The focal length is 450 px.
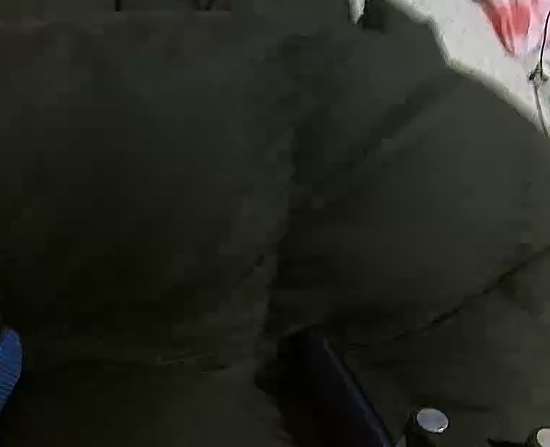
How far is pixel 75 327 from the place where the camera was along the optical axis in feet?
0.337

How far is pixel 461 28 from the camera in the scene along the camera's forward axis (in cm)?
53.6

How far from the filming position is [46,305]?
10.1 cm

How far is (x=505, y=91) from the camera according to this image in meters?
0.544

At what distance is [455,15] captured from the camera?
0.552 metres

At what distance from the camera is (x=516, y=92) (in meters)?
0.586

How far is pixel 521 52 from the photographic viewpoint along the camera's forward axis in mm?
713

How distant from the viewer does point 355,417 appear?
83 mm
